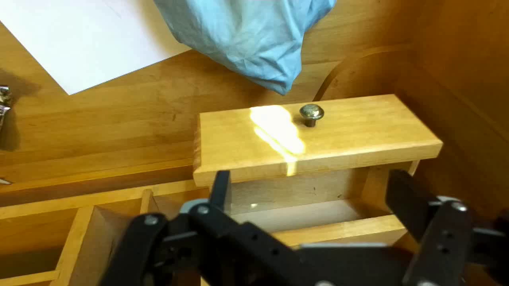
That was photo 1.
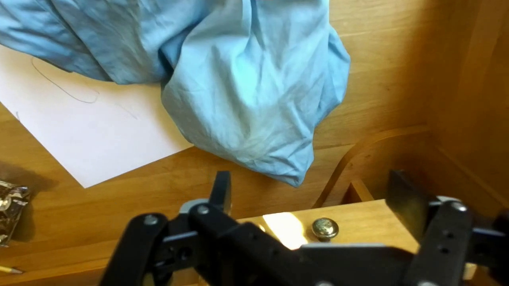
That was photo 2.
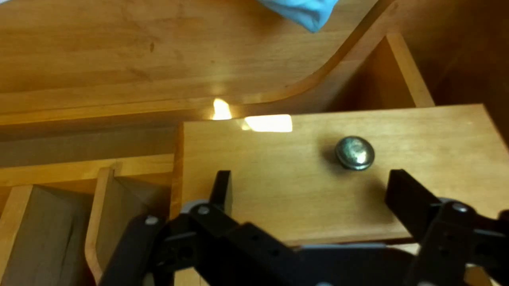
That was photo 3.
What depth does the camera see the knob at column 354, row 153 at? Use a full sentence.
The knob at column 354, row 153 lies at roughly 0.167 m from the camera.

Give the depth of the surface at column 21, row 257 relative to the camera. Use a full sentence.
The range from the camera to the surface at column 21, row 257 is 0.231 m.

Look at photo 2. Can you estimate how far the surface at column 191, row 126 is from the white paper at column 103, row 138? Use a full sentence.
From the white paper at column 103, row 138 to the surface at column 191, row 126 it is 0.160 m.

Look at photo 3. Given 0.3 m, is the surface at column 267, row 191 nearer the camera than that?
Yes

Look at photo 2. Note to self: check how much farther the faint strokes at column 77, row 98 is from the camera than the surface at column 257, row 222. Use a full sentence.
The camera's distance to the faint strokes at column 77, row 98 is greater than its distance to the surface at column 257, row 222 by 0.079 m.

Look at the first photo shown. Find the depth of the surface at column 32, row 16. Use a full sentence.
The camera sees the surface at column 32, row 16 at a depth of 0.344 m.

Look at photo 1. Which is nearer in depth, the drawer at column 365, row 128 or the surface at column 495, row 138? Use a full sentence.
Looking at the drawer at column 365, row 128 and the surface at column 495, row 138, what sits nearer the lens is the drawer at column 365, row 128.

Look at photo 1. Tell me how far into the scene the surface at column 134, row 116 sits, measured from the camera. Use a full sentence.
The surface at column 134, row 116 is at a depth of 0.461 m.

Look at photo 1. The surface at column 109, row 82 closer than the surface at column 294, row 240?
No

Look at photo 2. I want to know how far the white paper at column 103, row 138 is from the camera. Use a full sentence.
From where the picture was taken, the white paper at column 103, row 138 is about 0.387 m away.

